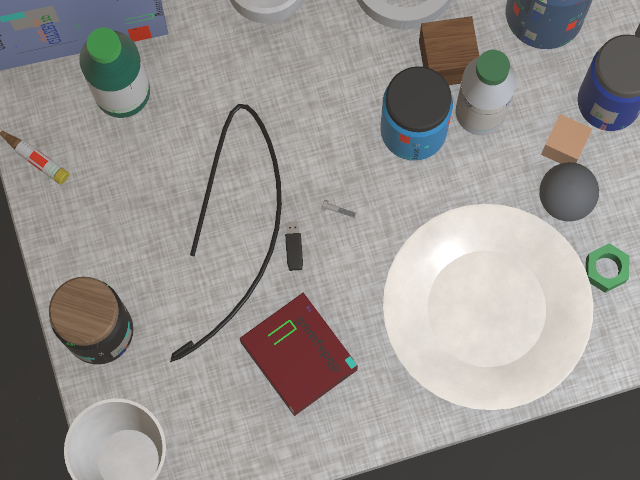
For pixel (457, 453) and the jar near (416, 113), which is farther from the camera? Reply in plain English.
Of the pair pixel (457, 453) and the jar near (416, 113), the one farther out is pixel (457, 453).
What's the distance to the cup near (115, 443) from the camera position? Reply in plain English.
The z-distance from the camera to the cup near (115, 443) is 5.1 feet.
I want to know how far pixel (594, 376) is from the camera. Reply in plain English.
Judging by eye, pixel (594, 376) is 5.1 feet from the camera.
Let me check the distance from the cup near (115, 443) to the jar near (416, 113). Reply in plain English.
The estimated distance from the jar near (416, 113) to the cup near (115, 443) is 1.4 feet.
